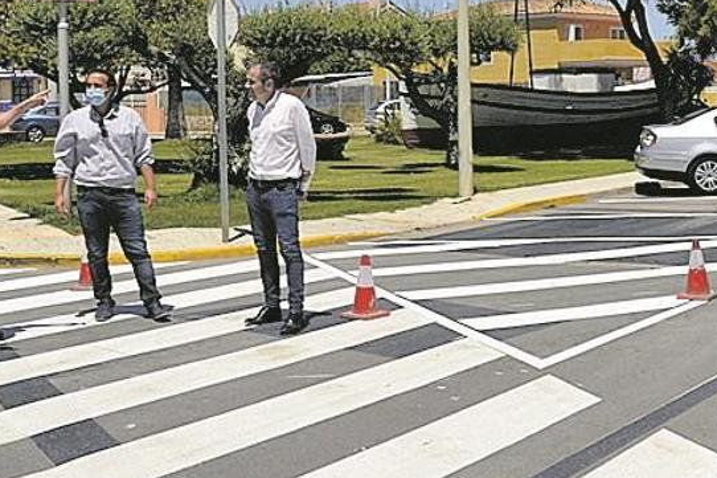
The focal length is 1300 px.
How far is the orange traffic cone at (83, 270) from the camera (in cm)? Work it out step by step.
Edge pixels: (85, 254), (77, 290)
Actual size: about 33.7 cm
Size in pixels = sqrt((85 - 77)^2 + (290 - 254)^2) = 37 px
Depth = focal length * actual size / size in pixels = 1300 * 33.7 / 37 = 1184.1 cm
